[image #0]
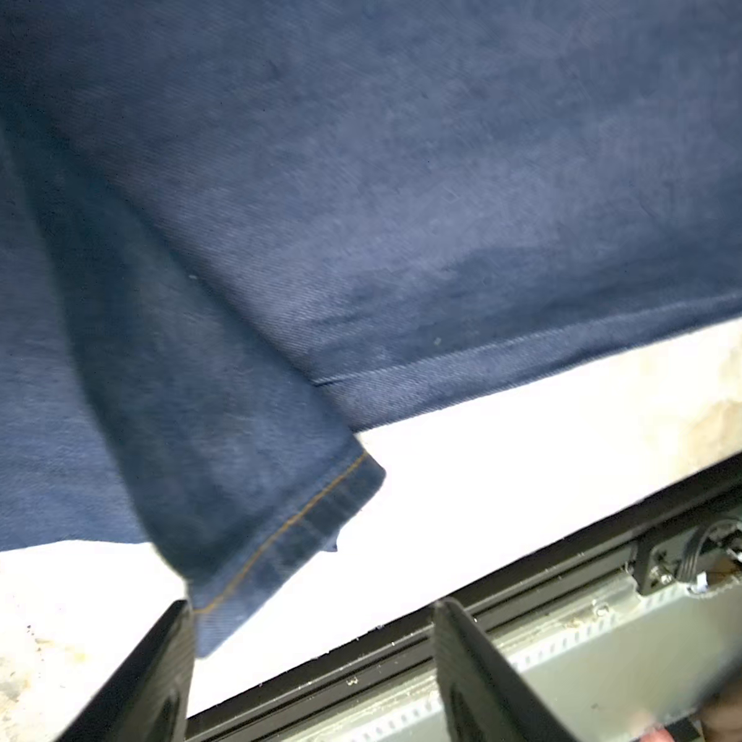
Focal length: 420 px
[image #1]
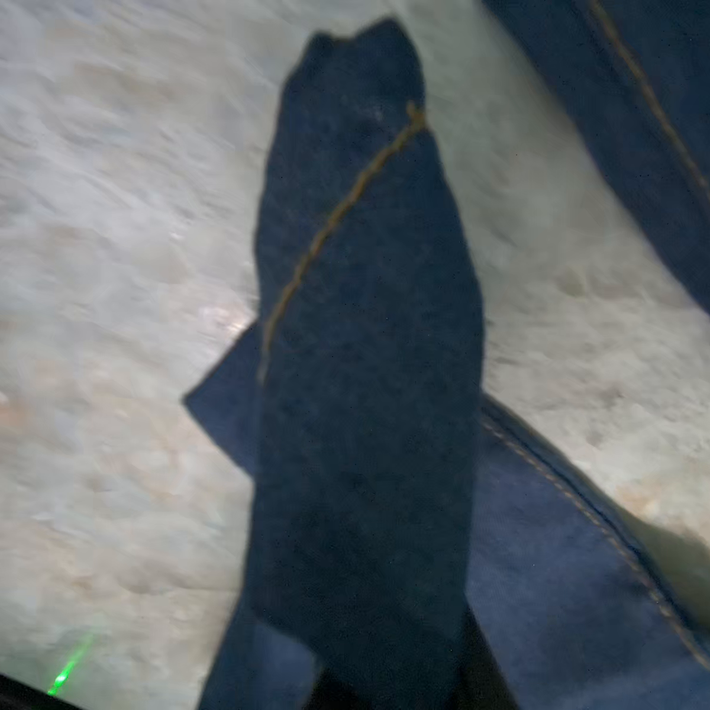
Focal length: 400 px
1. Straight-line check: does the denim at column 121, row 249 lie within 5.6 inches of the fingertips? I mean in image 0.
yes
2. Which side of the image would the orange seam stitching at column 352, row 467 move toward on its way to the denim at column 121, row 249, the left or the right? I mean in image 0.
left
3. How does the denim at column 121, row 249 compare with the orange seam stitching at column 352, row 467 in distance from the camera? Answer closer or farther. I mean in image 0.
closer
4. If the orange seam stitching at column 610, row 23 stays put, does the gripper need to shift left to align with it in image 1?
no
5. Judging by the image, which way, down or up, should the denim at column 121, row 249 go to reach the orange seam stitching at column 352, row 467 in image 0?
down
